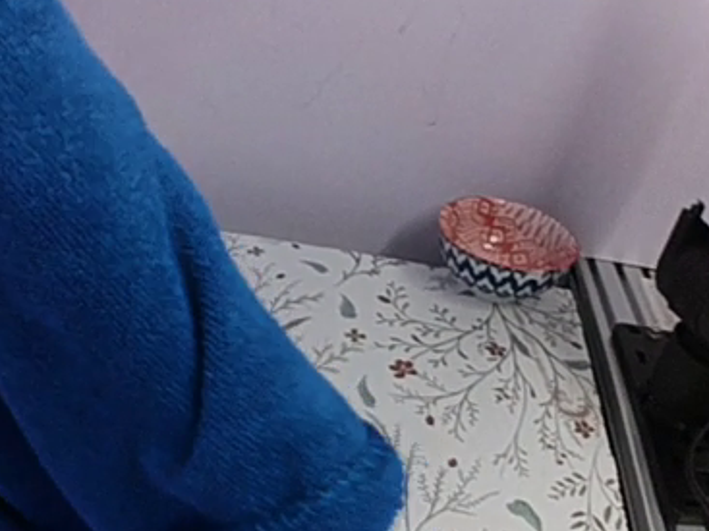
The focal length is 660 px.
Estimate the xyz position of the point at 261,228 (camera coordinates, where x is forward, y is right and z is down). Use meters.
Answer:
(0.630, -0.089, -0.036)

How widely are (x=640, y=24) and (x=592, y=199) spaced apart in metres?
0.17

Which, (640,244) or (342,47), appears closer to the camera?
(342,47)

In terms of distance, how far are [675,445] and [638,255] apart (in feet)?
0.88

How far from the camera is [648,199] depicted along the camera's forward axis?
1.885ft

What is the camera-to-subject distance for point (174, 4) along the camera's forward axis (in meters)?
0.53

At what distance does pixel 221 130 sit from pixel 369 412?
1.017 feet

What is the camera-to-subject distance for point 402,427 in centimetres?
39.6

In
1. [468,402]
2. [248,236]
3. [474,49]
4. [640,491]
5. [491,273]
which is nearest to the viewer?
[640,491]

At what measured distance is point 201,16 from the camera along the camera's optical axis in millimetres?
533

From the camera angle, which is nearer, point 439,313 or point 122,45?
point 439,313

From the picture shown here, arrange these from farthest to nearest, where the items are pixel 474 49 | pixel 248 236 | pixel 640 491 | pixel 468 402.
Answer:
1. pixel 248 236
2. pixel 474 49
3. pixel 468 402
4. pixel 640 491

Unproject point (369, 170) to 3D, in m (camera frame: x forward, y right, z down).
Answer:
(0.589, 0.014, -0.085)

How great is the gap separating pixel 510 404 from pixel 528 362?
51 mm

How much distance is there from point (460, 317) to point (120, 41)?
1.269ft

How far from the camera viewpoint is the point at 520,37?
1.688 ft

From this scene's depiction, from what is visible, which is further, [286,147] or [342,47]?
[286,147]

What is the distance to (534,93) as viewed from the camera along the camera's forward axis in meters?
0.54

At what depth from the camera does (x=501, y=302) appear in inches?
20.75

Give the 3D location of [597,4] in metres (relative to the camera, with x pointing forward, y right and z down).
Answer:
(0.491, 0.198, -0.218)

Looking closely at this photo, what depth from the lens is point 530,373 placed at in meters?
0.45

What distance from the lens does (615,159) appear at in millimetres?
558

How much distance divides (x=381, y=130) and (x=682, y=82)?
0.891 feet
